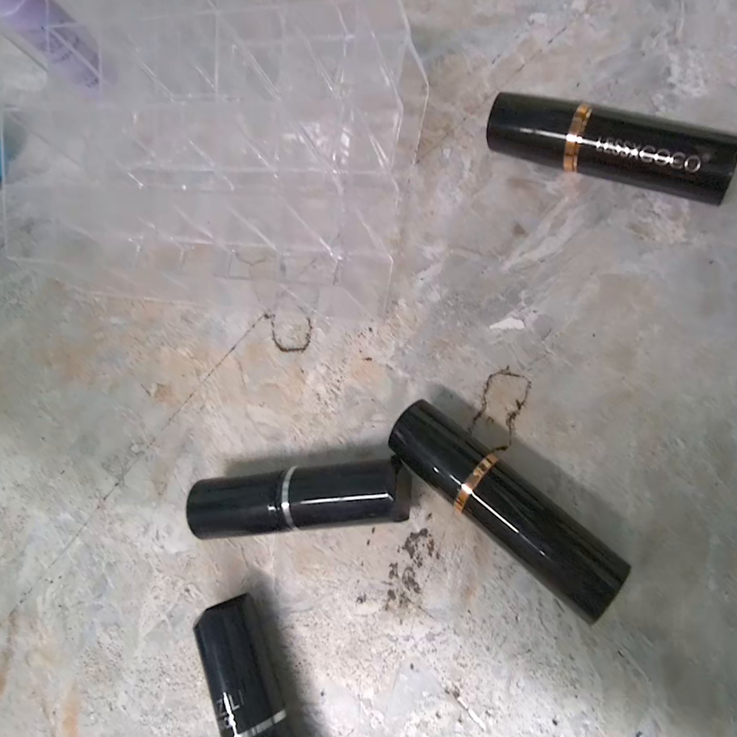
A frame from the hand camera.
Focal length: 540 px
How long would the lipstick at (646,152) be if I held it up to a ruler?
Approximately 7.2 cm
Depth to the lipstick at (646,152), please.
Approximately 15.6 cm
